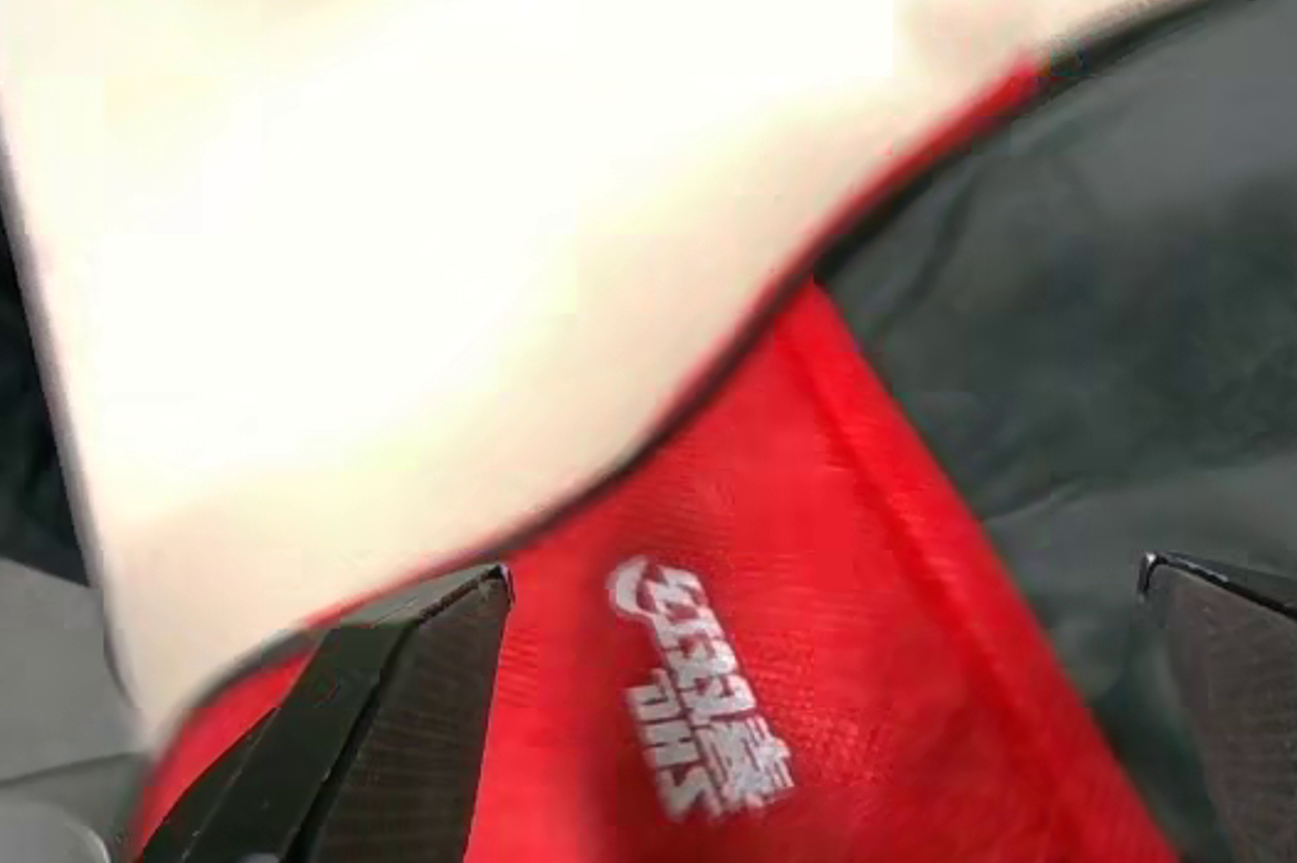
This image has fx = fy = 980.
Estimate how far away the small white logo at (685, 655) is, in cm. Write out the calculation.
Actual size ≈ 3.7 cm
Endpoints: (656, 563), (735, 812)
Size in the image = √((735 - 656)² + (812 - 563)²) = 261 px
Depth = focal length · actual size / size in the image = 980 · 3.7 / 261 = 13.9 cm
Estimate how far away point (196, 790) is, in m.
0.065
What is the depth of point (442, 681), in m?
0.083
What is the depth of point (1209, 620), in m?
0.092
